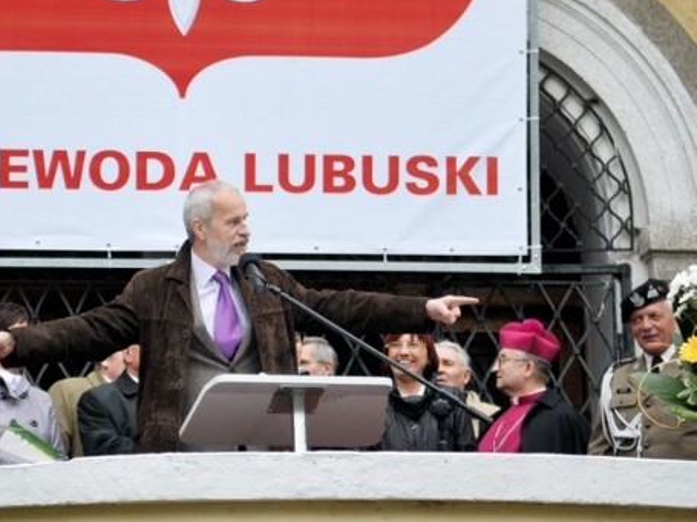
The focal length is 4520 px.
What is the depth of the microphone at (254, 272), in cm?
1348.2
